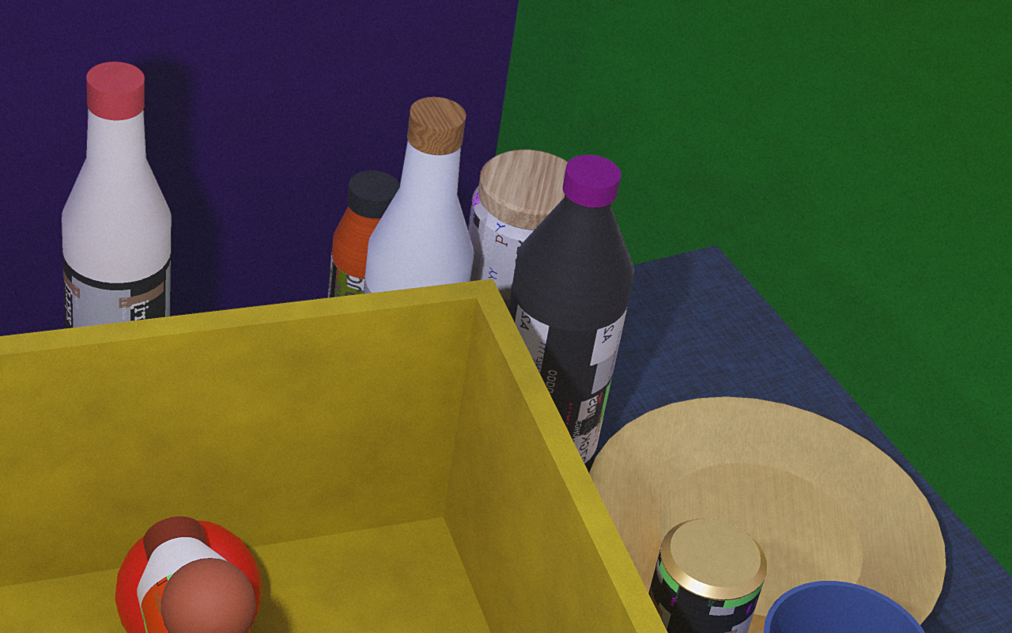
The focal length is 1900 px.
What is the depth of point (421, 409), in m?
1.042
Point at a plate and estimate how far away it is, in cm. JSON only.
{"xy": [775, 495], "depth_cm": 115.6}
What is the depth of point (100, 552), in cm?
103.4
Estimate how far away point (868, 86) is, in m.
2.933
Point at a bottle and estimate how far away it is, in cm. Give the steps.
Location: (115, 212)
Edges: (69, 195), (161, 193)
Size in the image = √((161 − 69)² + (195 − 193)²) = 92 px
Actual size ≈ 4.9 cm
Depth = focal length × actual size ÷ size in the image = 1900 × 4.9 ÷ 92 = 101.2 cm
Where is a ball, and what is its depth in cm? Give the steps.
Location: (208, 599)
Edges: (162, 595), (254, 595)
Size in the image = 254 − 162 = 92 px
Actual size ≈ 4.1 cm
Depth = focal length × actual size ÷ size in the image = 1900 × 4.1 ÷ 92 = 84.7 cm
